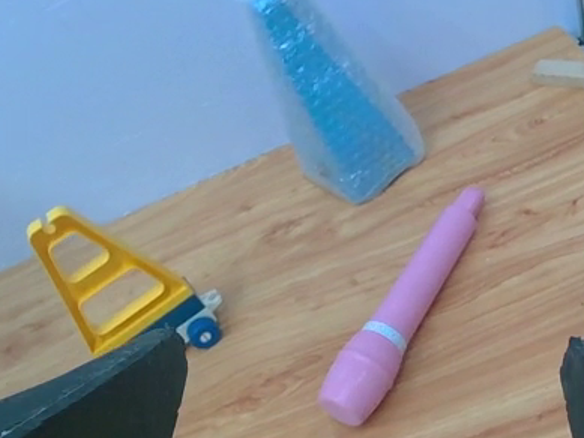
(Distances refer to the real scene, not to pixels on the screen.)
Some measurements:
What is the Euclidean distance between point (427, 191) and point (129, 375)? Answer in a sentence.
The estimated distance from point (129, 375) to point (427, 191) is 50.8 cm.
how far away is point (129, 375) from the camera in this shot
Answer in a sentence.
The depth at point (129, 375) is 12.5 cm.
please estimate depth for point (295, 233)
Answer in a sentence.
Looking through the camera, point (295, 233) is about 64.7 cm away.
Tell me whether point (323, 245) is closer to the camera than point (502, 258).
No
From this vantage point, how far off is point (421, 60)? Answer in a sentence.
The estimated depth of point (421, 60) from the camera is 72.8 cm.
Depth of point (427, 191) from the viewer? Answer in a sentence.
The z-distance from the camera to point (427, 191) is 60.4 cm.
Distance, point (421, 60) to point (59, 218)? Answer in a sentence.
The straight-line distance between point (421, 60) and point (59, 218) is 42.6 cm.
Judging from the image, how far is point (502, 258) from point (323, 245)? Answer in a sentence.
A string stretched from point (502, 258) to point (323, 245) would measure 17.8 cm.
